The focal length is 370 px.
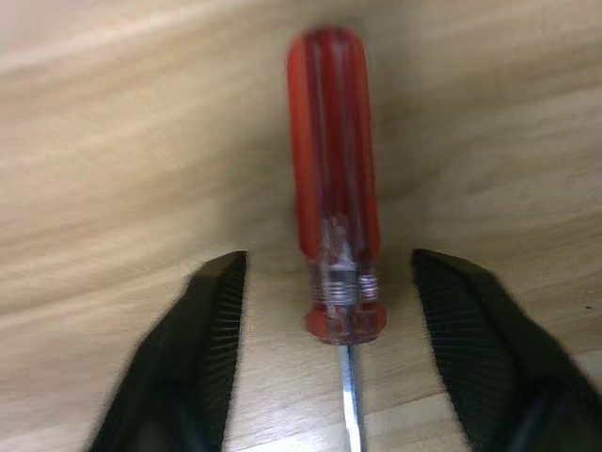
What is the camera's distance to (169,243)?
0.372 feet

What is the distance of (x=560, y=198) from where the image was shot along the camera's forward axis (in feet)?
0.36

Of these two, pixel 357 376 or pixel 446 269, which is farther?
pixel 357 376

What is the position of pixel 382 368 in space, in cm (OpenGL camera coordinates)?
(2.4, -4.2, -11.1)

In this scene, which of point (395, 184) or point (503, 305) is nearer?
point (503, 305)

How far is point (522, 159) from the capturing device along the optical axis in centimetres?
10.8

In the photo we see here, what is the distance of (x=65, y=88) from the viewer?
0.11m

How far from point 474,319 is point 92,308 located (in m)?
0.11

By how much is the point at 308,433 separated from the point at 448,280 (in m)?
0.07

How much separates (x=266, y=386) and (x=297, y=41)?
0.10m

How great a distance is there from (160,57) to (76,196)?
0.163ft

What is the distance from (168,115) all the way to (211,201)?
29 mm

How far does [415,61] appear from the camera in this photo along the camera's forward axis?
4.21 inches

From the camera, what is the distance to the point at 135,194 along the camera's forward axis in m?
0.11

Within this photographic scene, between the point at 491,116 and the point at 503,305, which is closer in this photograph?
the point at 503,305

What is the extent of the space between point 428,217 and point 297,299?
4.6 centimetres

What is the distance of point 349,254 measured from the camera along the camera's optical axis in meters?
0.10

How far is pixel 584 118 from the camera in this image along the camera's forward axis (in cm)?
10.7

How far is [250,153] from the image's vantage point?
11.1 cm

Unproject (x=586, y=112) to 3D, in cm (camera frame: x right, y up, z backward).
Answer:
(8.4, 3.4, -10.7)

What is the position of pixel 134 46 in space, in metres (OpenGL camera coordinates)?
(-0.051, 0.055, -0.111)
